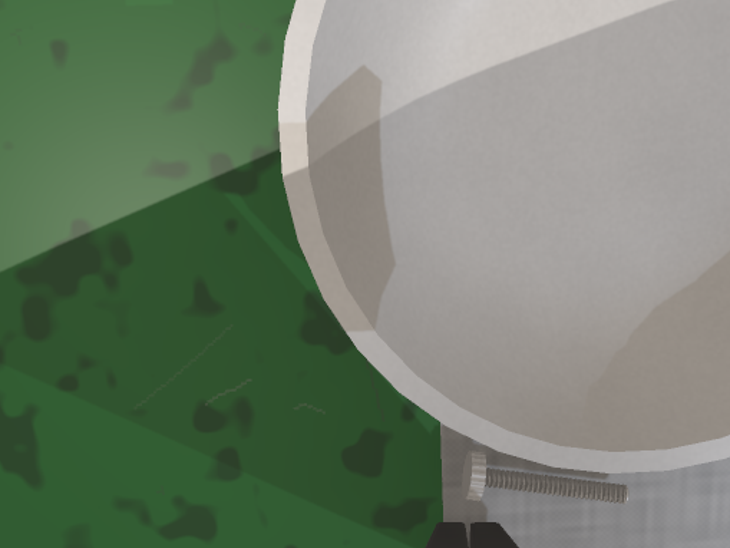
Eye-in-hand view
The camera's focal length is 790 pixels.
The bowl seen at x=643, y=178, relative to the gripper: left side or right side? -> right
